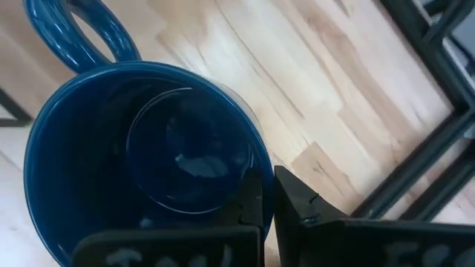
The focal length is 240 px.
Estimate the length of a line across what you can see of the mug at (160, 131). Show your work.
Real size ≈ 9.2 cm
Endpoints: (30, 132), (258, 131)
Size in pixels = √((258 - 30)² + (132 - 131)²) = 228 px
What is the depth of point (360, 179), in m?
0.313
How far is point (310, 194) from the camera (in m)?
0.076
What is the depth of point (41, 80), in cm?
25.0
